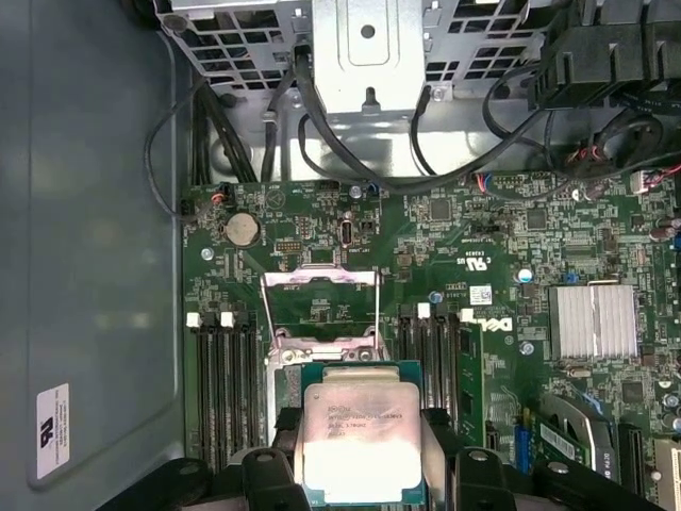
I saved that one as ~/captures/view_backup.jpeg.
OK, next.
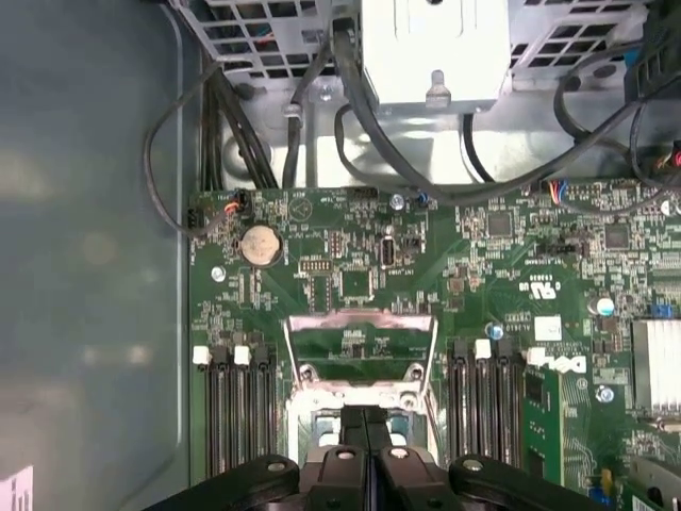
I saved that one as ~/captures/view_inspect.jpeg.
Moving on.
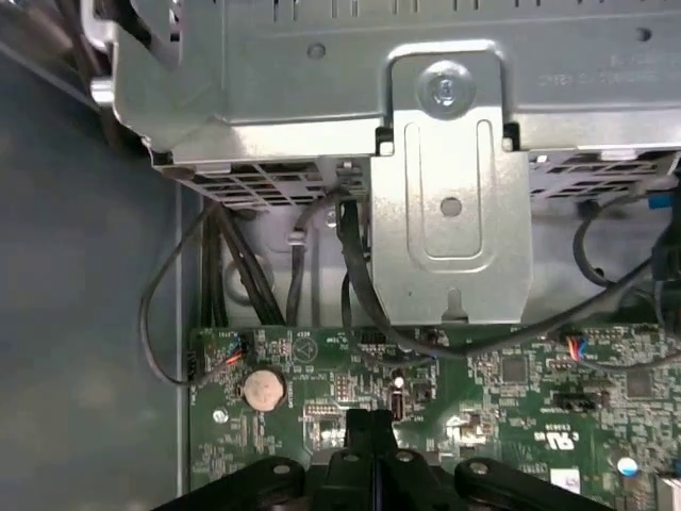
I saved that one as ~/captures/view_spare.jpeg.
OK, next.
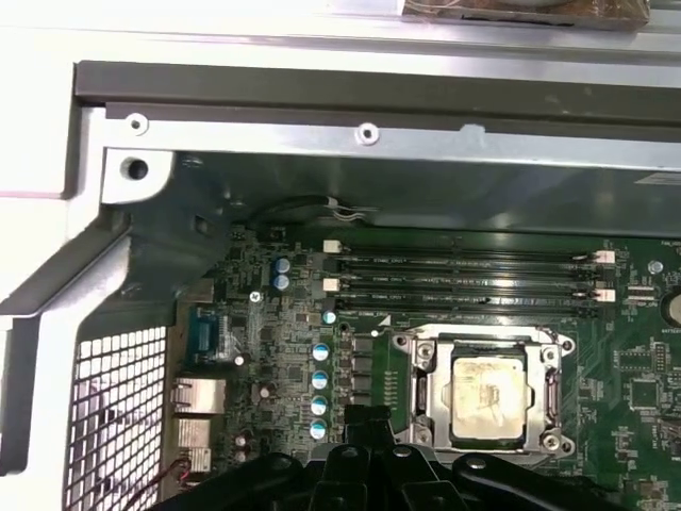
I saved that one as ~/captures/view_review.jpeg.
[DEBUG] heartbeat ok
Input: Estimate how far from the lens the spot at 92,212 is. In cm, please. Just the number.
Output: 9.1
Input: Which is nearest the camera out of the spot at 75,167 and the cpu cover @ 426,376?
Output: spot at 75,167
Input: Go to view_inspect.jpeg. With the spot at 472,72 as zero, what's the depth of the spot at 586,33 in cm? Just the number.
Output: 5.4
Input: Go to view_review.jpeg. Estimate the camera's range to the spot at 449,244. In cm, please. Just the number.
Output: 23.8
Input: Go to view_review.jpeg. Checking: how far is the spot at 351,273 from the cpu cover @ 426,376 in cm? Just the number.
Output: 6.9
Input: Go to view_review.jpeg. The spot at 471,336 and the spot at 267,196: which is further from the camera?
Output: spot at 471,336
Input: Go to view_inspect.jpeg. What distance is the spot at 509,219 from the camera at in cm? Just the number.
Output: 21.4
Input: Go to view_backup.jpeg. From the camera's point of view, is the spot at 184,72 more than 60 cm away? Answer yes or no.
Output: no
